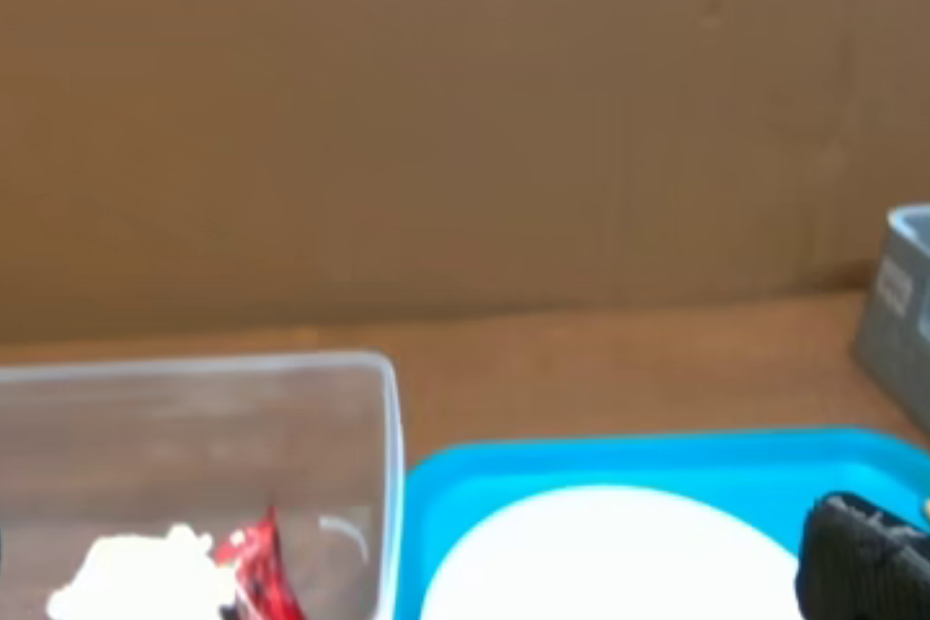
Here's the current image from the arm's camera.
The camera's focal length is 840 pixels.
Hey, is the teal tray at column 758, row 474 within 20 centimetres of your fingertips right now? No.
